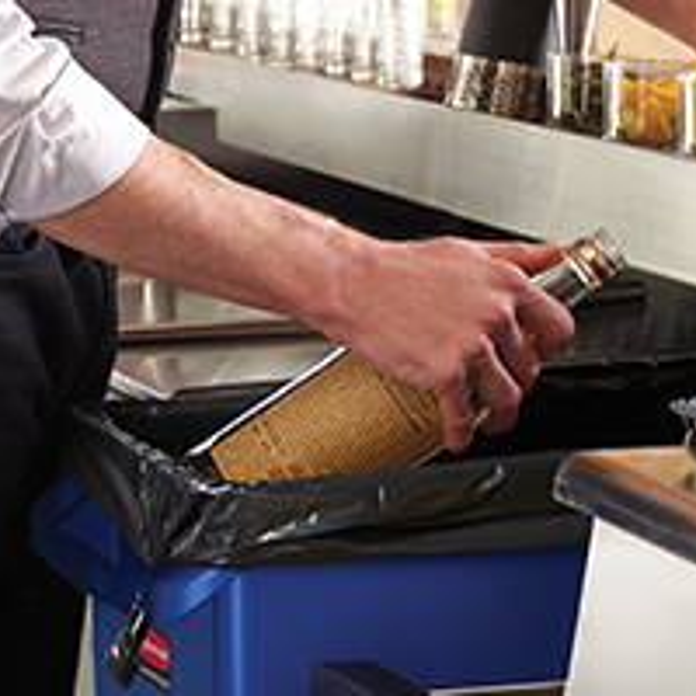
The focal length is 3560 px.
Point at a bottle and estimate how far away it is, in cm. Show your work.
Position in the image: (367, 401)
Opposite edges: (227, 478), (624, 262)
Size in the image = sqrt((624 - 227)**2 + (478 - 262)**2) = 452 px
True size ~ 29.5 cm
Distance = focal length * true size / size in the image = 3560 * 29.5 / 452 = 232.3 cm
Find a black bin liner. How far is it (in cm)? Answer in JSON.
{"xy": [398, 499], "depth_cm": 224.2}
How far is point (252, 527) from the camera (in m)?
2.242
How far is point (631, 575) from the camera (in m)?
1.907
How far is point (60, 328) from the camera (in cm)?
257.9
